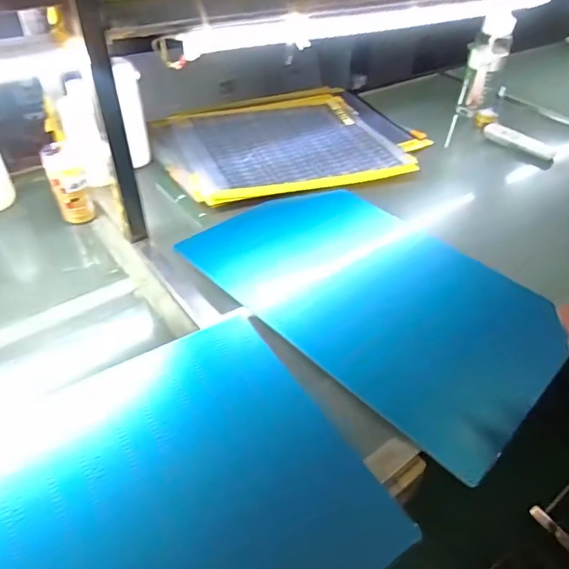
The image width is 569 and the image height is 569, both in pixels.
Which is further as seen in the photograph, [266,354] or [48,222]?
[48,222]

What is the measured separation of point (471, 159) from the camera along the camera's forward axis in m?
1.28

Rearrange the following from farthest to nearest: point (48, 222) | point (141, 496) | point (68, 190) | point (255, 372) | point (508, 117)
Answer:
point (508, 117)
point (48, 222)
point (68, 190)
point (255, 372)
point (141, 496)

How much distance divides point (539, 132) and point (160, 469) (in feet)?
4.14

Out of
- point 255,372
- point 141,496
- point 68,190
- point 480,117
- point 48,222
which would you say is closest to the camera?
point 141,496

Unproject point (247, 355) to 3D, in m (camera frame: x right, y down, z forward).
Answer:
(-0.045, 0.086, 0.559)

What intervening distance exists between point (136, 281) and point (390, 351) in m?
0.36

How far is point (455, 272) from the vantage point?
653 mm

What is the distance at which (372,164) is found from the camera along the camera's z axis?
0.90 metres

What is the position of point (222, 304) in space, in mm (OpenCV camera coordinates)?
(-85, 27, 634)

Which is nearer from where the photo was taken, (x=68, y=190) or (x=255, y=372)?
(x=255, y=372)

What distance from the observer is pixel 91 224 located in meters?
0.75

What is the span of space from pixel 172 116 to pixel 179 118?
0.066ft

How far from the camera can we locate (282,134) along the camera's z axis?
1015 mm

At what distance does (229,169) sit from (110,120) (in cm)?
30.5

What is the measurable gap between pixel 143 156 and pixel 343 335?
0.52m

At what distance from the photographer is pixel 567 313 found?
45.4 centimetres

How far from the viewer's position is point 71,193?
705mm

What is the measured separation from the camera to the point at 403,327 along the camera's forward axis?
61.7 centimetres

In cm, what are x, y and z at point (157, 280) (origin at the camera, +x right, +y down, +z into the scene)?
(-17.9, -0.5, 65.6)

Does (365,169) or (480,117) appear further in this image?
(480,117)

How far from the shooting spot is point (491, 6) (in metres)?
0.99

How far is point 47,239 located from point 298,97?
2.267 ft
